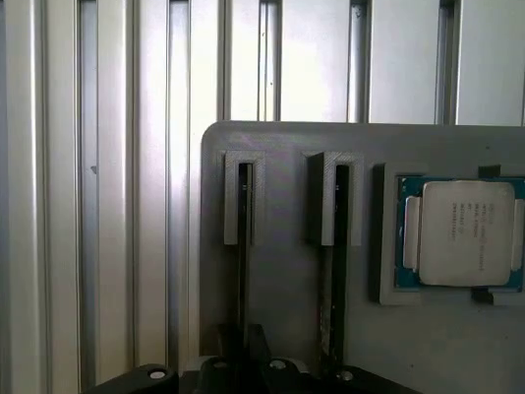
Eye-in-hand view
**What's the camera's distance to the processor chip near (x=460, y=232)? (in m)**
About 0.152 meters.

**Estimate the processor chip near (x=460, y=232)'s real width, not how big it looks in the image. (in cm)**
About 3.9 centimeters.

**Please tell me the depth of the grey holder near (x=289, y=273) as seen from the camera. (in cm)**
About 16.5 centimeters.

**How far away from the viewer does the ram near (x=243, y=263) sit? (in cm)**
About 14.8 centimeters.

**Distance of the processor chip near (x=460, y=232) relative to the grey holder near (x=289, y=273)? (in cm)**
About 6.9 centimeters.

